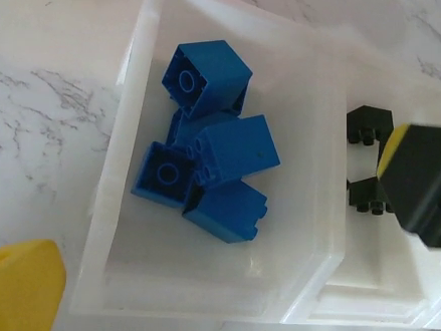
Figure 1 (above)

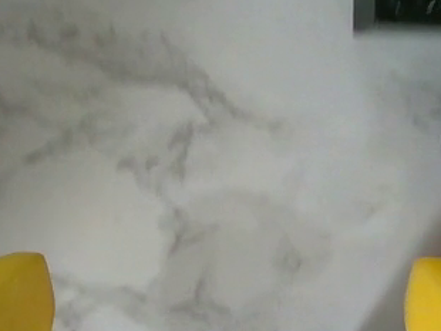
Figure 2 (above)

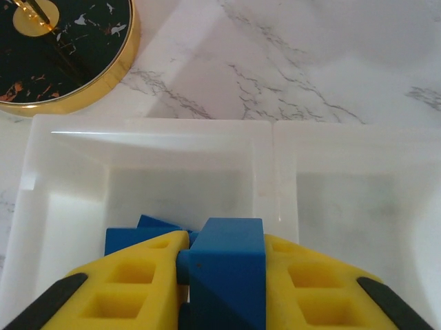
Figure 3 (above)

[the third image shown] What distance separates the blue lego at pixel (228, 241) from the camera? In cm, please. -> 7.5 centimetres
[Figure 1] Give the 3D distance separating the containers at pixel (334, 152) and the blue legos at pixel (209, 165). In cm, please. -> 7.4 centimetres
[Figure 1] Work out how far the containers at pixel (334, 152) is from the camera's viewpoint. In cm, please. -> 23.0 centimetres
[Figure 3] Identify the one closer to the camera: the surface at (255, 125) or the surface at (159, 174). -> the surface at (255, 125)
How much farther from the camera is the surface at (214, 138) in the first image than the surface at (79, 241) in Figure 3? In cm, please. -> 6.4 centimetres
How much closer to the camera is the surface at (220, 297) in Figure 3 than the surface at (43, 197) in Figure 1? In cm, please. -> 17.3 centimetres
